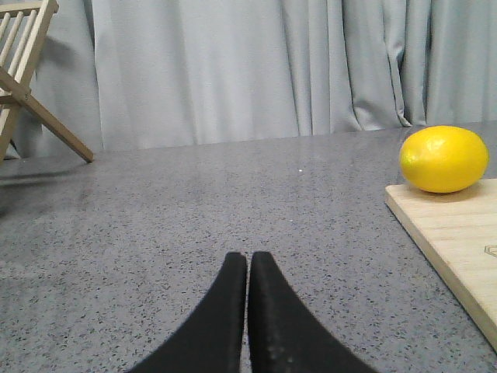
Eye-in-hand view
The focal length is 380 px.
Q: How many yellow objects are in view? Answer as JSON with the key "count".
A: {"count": 1}
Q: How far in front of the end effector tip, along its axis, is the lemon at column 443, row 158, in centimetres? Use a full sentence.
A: The remaining forward travel before the fingers are even with the lemon at column 443, row 158 is 22.0 cm.
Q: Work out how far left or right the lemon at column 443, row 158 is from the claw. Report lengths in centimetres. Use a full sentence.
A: With respect to the gripper tips, the lateral displacement of the lemon at column 443, row 158 is 17.3 cm right.
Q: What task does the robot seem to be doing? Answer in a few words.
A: Possibly moving an object on or off the board
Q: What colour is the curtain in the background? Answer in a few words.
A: Light grey
